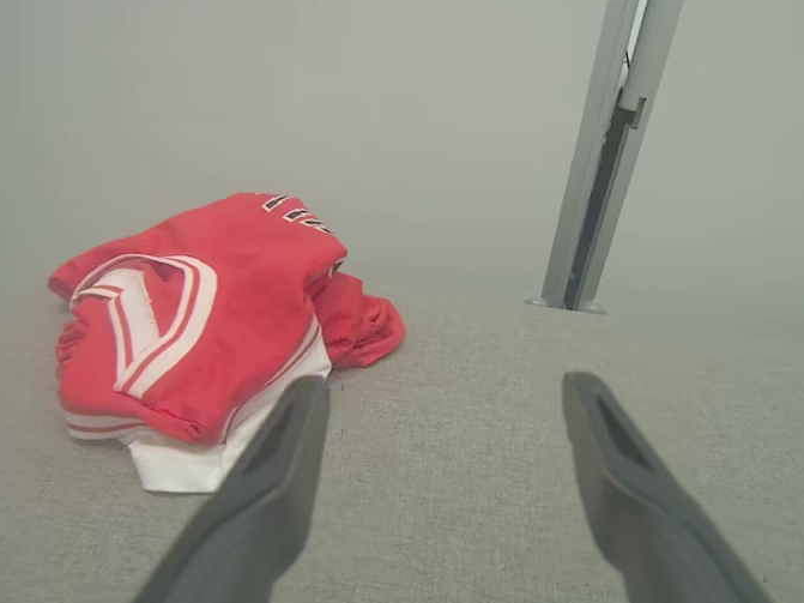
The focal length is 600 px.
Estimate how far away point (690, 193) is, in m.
0.717
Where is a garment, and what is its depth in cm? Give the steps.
Position in the image: (193, 337)
Endpoints: (68, 430), (330, 230)
Size in the image = sqrt((330 - 68)^2 + (430 - 230)^2) = 330 px
Actual size ≈ 16.7 cm
Depth = focal length * actual size / size in the image = 600 * 16.7 / 330 = 30.4 cm
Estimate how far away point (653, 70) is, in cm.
65.4
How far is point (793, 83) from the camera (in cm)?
64.4
